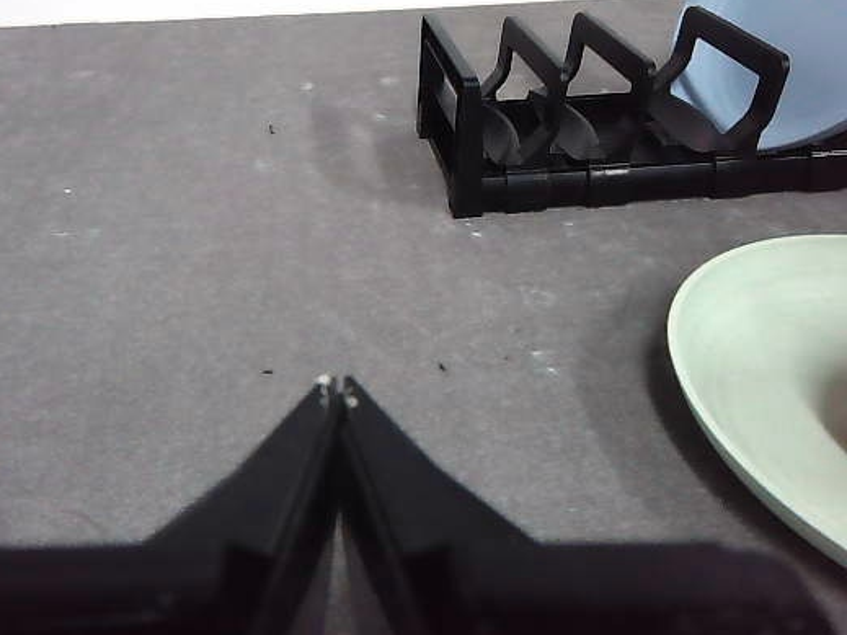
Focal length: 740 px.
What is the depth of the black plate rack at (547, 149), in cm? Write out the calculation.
Real size ≈ 20.4 cm
Edges: (418, 117), (775, 104)
Size in pixels = sqrt((775 - 418)^2 + (117 - 104)^2) = 357 px
Distance = focal length * real size / size in pixels = 740 * 20.4 / 357 = 42.3 cm
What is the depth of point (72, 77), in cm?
61.0
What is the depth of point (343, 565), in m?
0.231
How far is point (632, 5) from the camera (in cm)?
74.4
